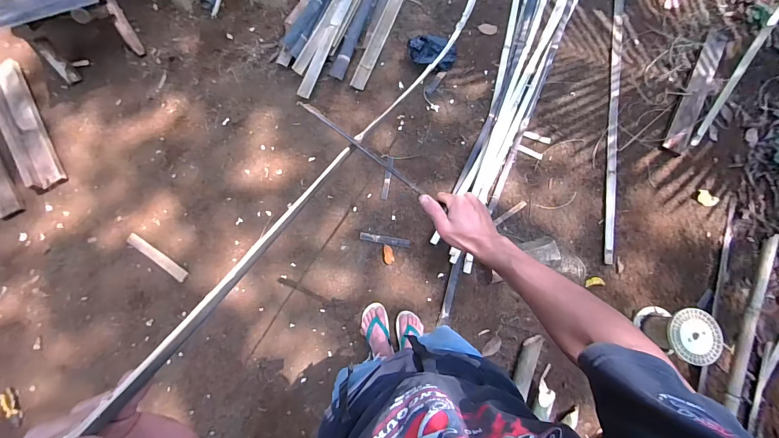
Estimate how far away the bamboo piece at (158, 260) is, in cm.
155.4
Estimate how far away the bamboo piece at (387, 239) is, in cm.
154.1
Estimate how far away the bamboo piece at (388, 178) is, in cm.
160.4
